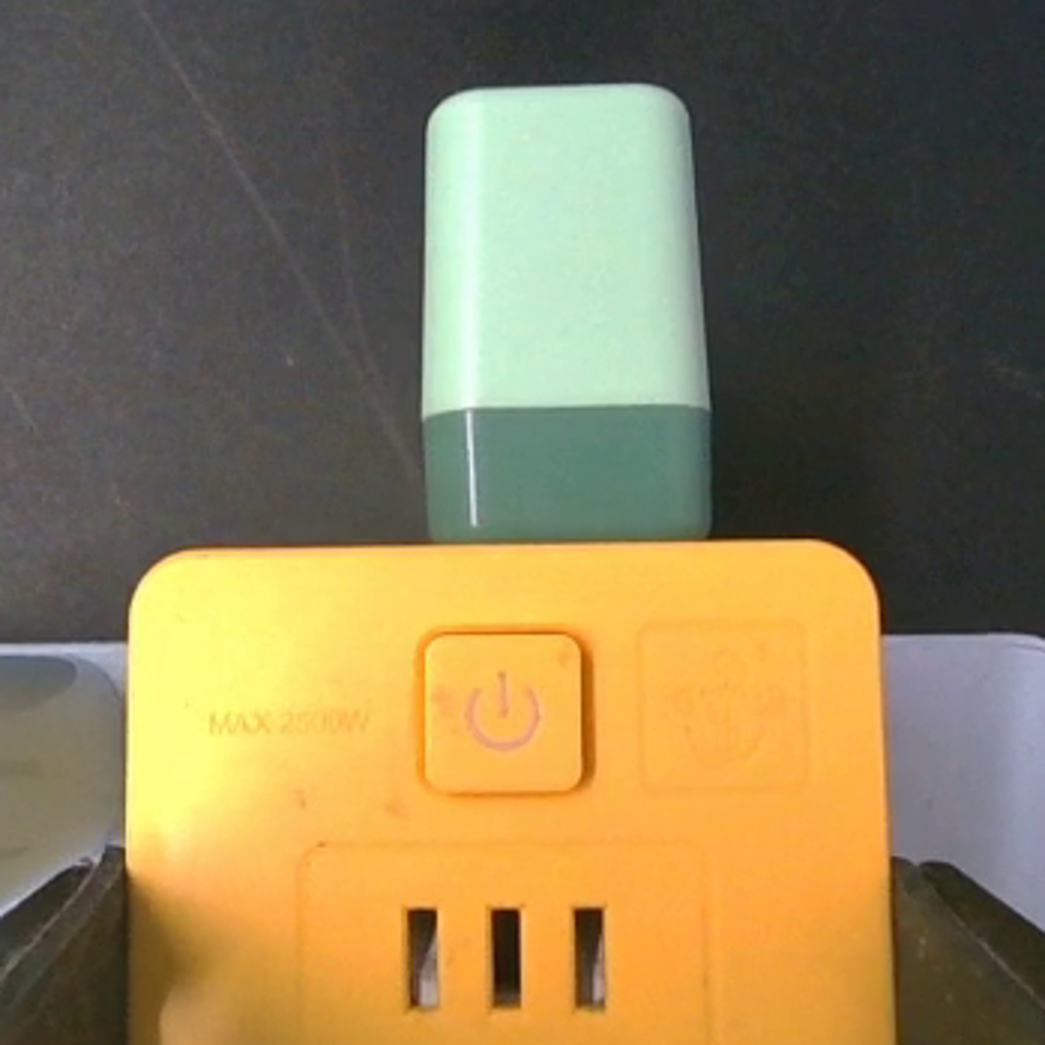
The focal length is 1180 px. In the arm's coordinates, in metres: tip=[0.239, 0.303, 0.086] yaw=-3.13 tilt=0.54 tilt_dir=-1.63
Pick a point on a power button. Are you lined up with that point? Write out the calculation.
Power button: at (501, 693)
Spot straight below the gripper: (506, 926)
Gap right in the image ≈ -0.001 m
Gap up in the image ≈ 0.019 m
Image right, in the arm's axes = (cos(yaw), sin(yaw)) = (cos(-3.13), sin(-3.13)) = (-1.000, -0.012)
Image up, in the arm's axes = (-sin(yaw), cos(yaw)) = (0.012, -1.000)
Move = gap right × image right + gap up × image up = -0.001 × (-1.000, -0.012) + 0.019 × (0.012, -1.000) = (0.001, -0.019) m
New position = tip + move = (0.239, 0.303) + (0.001, -0.019) = (0.240, 0.284) m
Distance to move = √(0.001² + (-0.019)²) = 0.019 m
Lined up (within 0.02 m)? 0.019 < 0.02, so yes
